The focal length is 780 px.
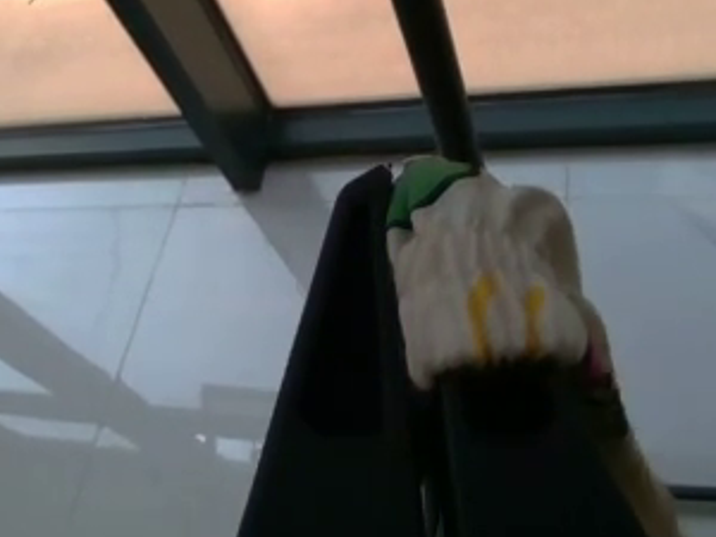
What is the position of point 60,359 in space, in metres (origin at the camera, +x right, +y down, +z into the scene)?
(-0.461, 0.139, 1.205)

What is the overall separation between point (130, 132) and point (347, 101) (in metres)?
0.403

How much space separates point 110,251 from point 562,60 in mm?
792

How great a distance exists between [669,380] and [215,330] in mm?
627

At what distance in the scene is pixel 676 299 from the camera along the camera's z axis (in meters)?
1.042

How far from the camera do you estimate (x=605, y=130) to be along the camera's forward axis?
1146 millimetres

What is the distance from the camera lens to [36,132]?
1.454m

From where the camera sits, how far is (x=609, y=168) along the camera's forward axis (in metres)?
1.129

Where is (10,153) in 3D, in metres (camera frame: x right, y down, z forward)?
(-0.652, -0.216, 1.428)

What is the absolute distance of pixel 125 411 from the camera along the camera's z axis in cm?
114.5

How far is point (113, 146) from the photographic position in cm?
136.5

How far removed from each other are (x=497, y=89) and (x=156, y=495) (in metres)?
0.797

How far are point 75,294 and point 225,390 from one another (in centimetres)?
32.3

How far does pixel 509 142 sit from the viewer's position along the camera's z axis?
1195mm

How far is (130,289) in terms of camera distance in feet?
4.040

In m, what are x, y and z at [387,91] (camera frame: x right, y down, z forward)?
(0.049, -0.294, 1.277)

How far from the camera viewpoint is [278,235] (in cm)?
121.3

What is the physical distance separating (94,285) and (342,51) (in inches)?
22.01
